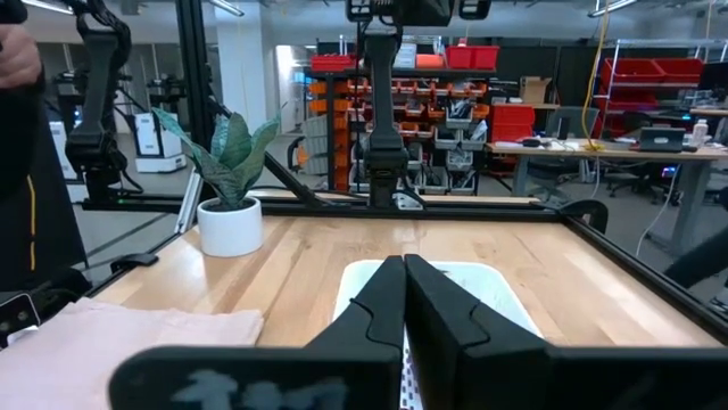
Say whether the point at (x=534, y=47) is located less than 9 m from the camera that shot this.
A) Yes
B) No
A
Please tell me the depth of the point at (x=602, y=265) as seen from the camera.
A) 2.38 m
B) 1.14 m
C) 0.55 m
C
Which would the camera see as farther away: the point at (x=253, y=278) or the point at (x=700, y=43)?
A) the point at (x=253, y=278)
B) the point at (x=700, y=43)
B
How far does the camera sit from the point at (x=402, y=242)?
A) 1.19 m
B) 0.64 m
B
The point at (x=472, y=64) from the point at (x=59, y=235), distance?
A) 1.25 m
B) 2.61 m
B
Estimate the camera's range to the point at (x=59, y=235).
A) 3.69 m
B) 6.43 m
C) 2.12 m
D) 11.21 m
C
